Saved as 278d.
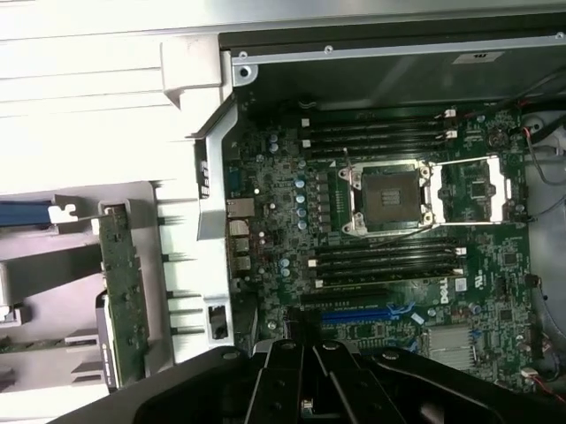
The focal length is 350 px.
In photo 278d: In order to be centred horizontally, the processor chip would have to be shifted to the left.
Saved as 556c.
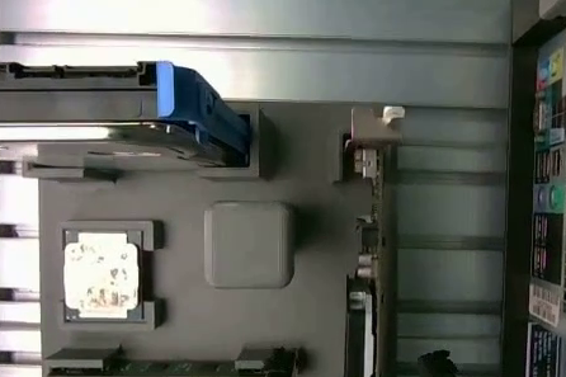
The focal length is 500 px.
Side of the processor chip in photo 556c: left.
